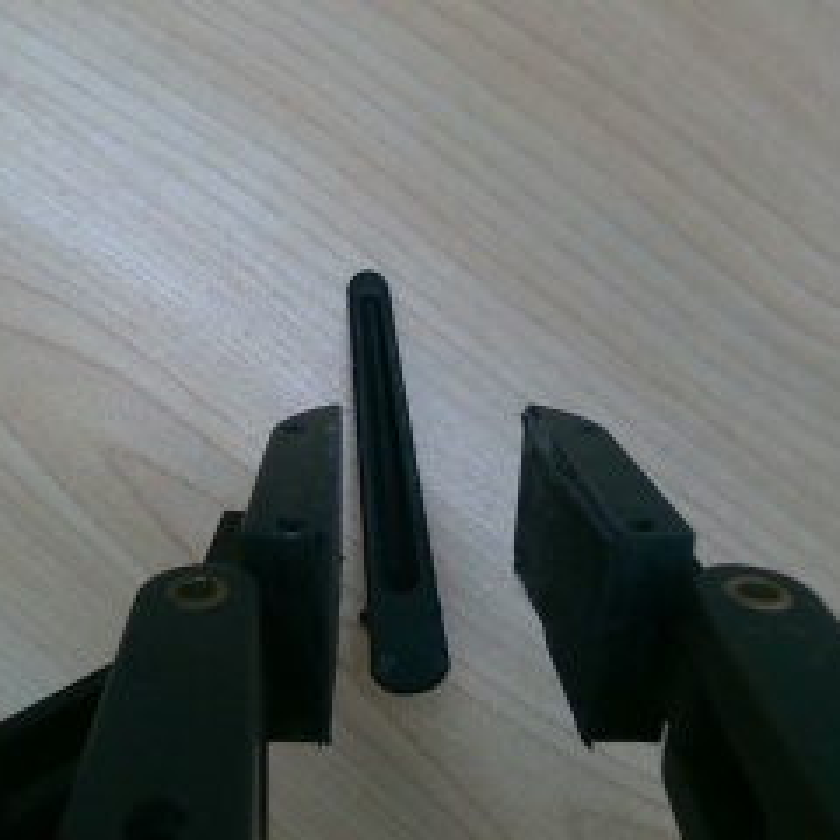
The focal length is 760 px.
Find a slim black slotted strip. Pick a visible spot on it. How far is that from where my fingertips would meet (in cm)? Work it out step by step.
Where the fingertips would meet: at (429, 463), depth ≈ 11.2 cm
Slim black slotted strip: at (393, 488), depth ≈ 13.9 cm
Forward = object depth - fingertip depth = 13.9 - 11.2 = 2.7 cm
Right of the fingertips ≈ -0.4 cm
Down from the fingertips ≈ 0.6 cm
Straight-line distance = √(forward² + right² + down²) = √(2.7² + (-0.4)² + 0.6²) = 2.8 cm
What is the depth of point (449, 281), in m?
0.15
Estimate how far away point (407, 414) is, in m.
0.14
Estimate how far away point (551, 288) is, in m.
0.16
